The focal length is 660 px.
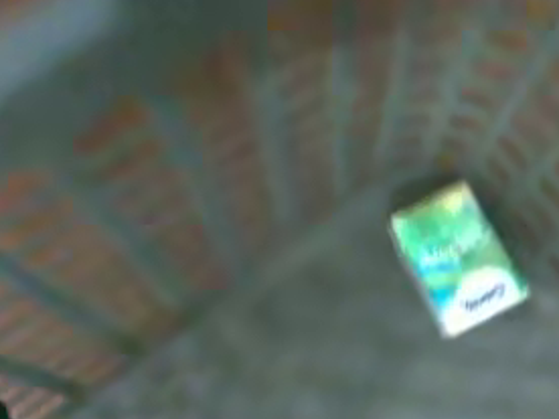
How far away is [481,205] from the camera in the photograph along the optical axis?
383mm

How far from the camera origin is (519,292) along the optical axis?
14.00 inches

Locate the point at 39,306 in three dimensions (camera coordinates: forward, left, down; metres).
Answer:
(0.263, 0.092, 0.038)

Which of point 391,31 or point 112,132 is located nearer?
point 112,132

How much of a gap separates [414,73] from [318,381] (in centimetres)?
18.0

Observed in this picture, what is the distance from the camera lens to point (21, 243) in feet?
0.738

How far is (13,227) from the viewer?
0.215 metres

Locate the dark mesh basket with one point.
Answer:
(191, 100)

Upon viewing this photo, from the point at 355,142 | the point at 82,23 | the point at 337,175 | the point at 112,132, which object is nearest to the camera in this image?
the point at 82,23

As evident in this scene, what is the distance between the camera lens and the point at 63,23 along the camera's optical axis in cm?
17.0

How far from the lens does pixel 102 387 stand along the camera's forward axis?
0.374 m

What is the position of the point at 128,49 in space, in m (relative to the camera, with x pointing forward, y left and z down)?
(0.184, 0.041, -0.044)

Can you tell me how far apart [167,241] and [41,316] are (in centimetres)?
5.8

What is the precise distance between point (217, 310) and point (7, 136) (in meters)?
0.223

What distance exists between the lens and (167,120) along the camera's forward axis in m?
0.220

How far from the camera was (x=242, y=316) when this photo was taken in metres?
0.385

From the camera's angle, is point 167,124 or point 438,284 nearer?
point 167,124

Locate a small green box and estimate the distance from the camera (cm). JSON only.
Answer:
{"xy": [456, 258], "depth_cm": 35.9}

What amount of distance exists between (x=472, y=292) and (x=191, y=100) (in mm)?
207
